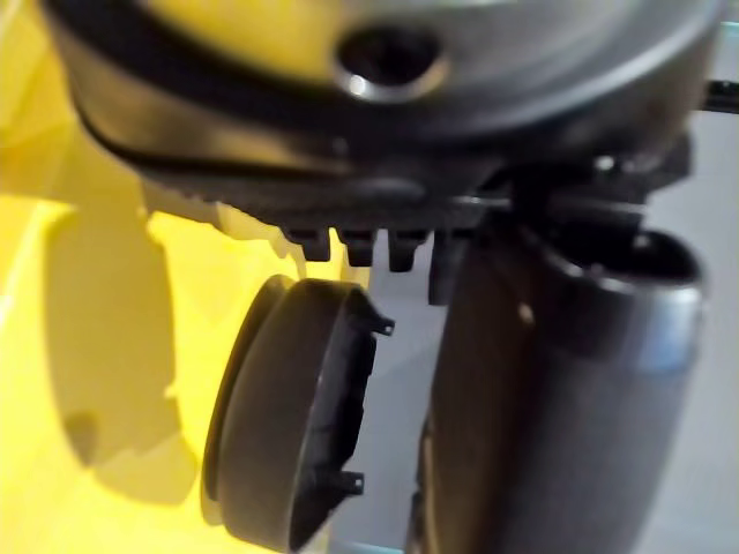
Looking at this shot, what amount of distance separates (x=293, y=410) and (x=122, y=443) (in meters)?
0.062

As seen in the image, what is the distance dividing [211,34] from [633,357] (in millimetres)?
68

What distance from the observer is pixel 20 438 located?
6.9 cm

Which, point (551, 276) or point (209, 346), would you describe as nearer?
point (551, 276)

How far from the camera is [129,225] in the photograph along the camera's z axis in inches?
3.52

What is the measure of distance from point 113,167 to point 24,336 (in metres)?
0.042

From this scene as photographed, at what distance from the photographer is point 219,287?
0.437 ft

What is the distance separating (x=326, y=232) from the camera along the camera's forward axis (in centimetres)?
11.4

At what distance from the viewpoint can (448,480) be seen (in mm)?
67

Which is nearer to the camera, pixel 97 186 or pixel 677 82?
pixel 677 82

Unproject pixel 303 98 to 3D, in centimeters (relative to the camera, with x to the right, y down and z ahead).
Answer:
(-1.1, -2.7, 4.7)

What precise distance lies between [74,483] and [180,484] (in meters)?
0.047

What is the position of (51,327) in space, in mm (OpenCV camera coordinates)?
(-71, 6, 73)

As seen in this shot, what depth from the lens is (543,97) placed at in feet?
0.149

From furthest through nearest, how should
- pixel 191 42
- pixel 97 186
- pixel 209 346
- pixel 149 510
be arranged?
pixel 209 346 → pixel 149 510 → pixel 97 186 → pixel 191 42

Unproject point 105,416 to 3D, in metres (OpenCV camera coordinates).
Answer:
(-0.073, 0.031, 0.090)

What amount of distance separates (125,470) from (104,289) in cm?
5.4

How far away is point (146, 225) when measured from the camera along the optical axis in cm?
9.4

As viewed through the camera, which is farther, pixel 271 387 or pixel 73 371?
pixel 271 387

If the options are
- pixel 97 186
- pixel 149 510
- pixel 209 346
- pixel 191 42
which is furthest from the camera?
pixel 209 346

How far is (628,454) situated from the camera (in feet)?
0.161

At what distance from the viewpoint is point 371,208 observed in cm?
6.5

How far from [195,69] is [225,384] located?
13.1 centimetres
